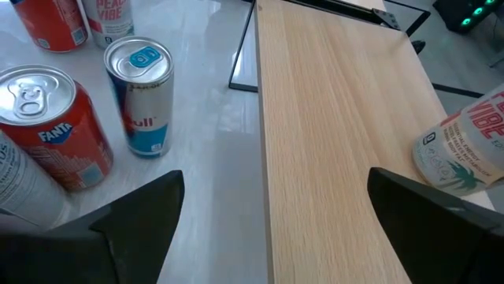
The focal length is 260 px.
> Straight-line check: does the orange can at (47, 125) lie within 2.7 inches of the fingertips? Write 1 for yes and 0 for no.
0
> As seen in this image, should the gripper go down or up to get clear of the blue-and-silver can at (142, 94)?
down
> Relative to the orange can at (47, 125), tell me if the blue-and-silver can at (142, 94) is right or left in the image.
right
